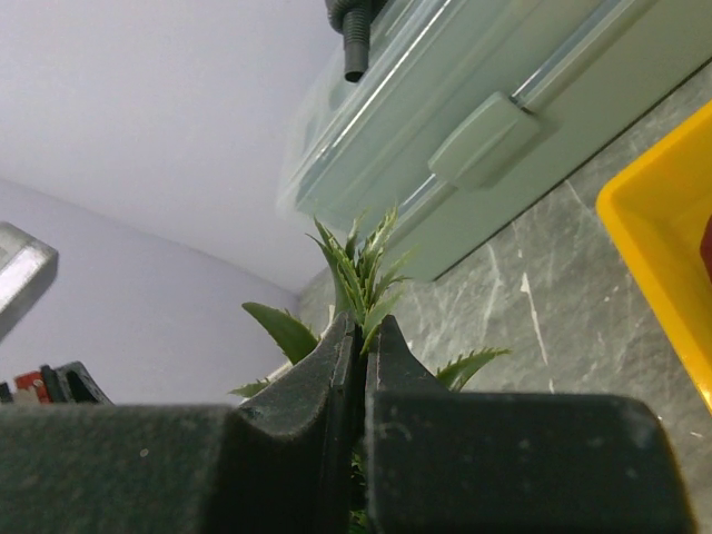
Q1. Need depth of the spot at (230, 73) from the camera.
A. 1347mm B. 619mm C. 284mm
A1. B

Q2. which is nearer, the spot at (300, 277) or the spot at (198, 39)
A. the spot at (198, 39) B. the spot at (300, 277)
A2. A

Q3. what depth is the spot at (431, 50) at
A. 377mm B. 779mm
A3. A

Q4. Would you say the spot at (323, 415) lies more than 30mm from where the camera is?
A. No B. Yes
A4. B

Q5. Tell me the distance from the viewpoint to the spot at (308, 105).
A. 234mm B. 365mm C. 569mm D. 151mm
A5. C

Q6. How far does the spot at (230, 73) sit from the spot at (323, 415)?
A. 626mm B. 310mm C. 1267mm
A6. A

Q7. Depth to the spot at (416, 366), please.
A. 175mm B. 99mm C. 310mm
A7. B

